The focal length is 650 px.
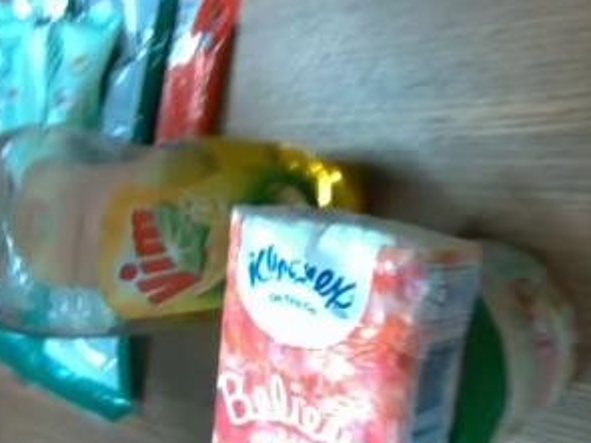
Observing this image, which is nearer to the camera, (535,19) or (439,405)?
(439,405)

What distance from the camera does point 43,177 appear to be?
0.590 ft

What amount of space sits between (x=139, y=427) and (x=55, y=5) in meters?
0.230

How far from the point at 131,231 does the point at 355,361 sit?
0.086 meters

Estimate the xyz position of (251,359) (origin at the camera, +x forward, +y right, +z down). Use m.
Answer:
(0.149, -0.009, 0.031)

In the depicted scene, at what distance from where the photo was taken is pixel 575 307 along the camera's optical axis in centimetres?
20.4

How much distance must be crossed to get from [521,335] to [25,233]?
131 millimetres

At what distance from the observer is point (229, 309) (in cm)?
15.2

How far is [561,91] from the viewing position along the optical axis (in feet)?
0.673

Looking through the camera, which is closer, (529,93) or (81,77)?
(529,93)

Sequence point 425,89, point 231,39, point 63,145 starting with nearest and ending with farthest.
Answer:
point 63,145
point 425,89
point 231,39

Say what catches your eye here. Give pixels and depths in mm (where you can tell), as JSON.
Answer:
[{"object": "orange tissue pack", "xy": [341, 385], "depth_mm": 133}, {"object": "clear bottle", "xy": [81, 255]}]

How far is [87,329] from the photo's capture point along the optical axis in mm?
195

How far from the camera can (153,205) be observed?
0.195 m

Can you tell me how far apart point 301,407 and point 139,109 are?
228 mm

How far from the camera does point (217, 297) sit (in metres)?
0.223

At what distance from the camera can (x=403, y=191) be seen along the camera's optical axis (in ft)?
0.815

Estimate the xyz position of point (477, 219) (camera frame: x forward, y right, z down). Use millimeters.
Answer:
(227, 66, -1)
